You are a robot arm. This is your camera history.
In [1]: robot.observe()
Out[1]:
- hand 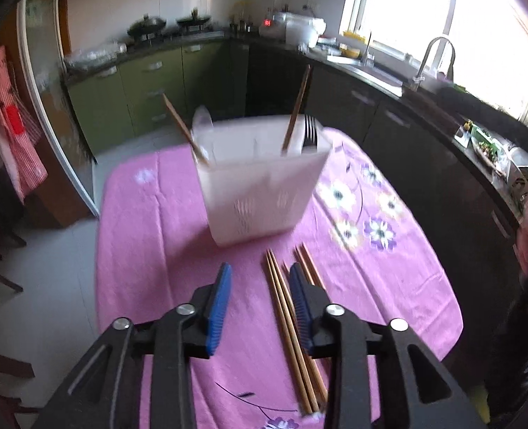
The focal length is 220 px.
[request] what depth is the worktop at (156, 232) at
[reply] 30.6 cm
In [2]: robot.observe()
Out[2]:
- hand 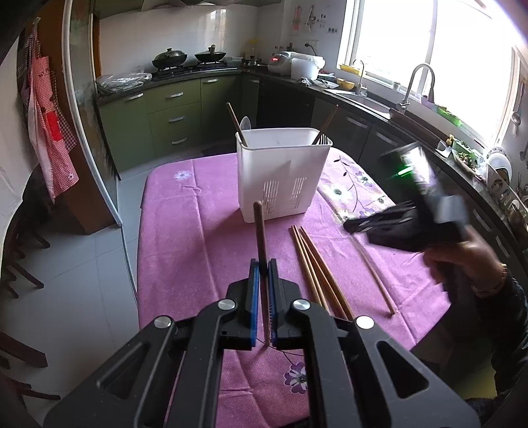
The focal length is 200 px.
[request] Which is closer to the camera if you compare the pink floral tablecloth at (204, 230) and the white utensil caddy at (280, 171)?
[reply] the white utensil caddy
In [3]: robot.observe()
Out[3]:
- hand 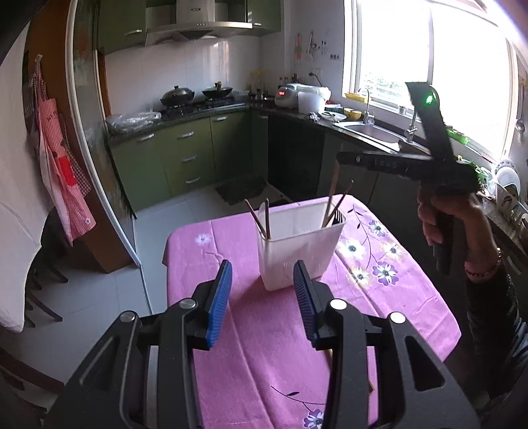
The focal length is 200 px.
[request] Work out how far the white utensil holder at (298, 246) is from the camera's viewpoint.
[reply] 30.6 cm
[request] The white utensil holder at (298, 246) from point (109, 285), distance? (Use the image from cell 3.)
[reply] 148.2 cm
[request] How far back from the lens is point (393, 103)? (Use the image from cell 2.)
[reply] 106.6 cm
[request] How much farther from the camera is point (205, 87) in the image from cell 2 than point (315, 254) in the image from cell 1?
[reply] 110.4 cm
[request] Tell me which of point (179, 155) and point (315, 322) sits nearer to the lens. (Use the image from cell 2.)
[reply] point (315, 322)
